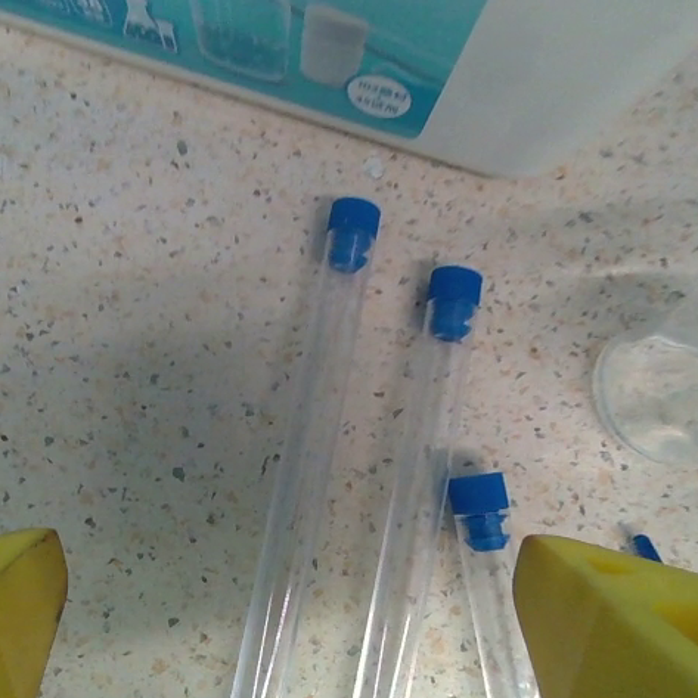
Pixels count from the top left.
Input: How far the fingers are from the translucent plastic cup at (672, 384) (cm)?
Output: Distance from the fingertips to the translucent plastic cup at (672, 384): 15.0cm.
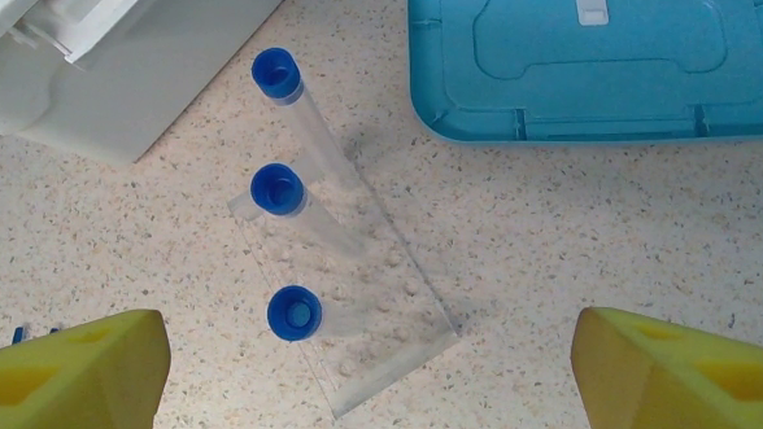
Input: How far the fingers are from the white bin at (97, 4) (cm)?
Output: Distance from the fingertips to the white bin: 20.6cm.
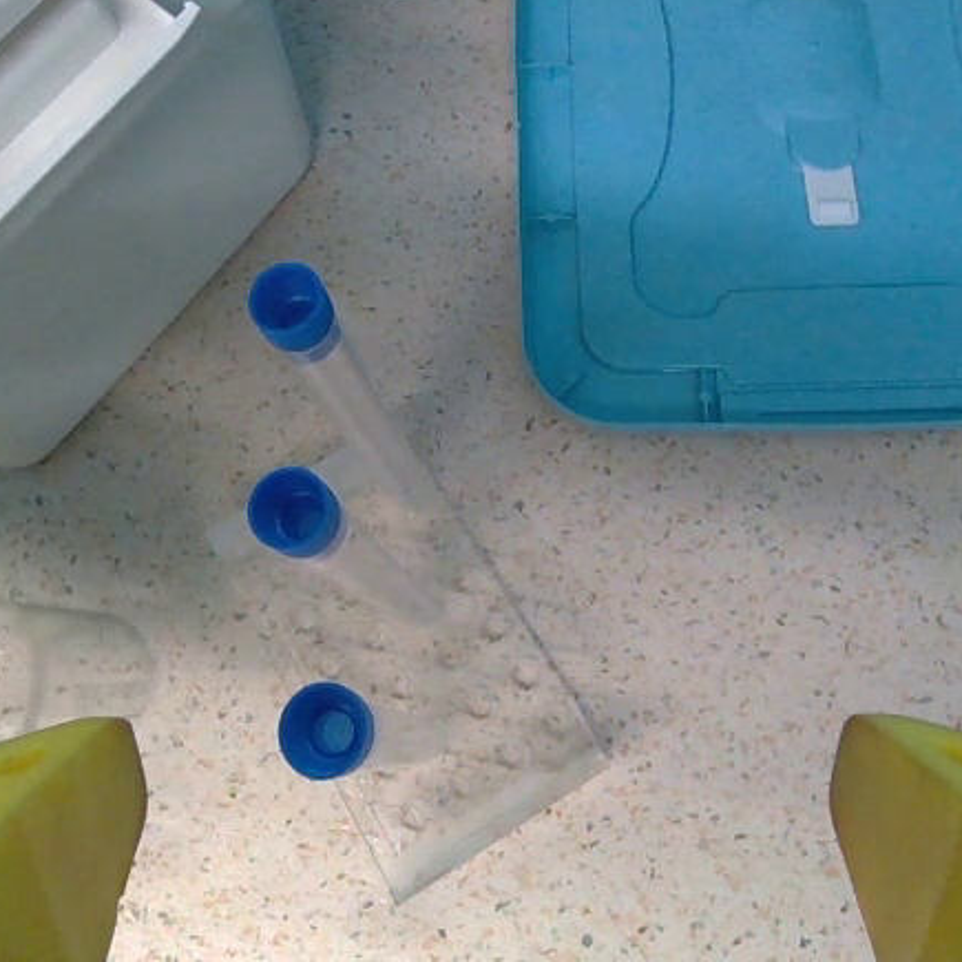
Input: How far the fingers are from the lid at (863, 186) (cm)?
Output: Distance from the fingertips to the lid at (863, 186): 31.9cm.
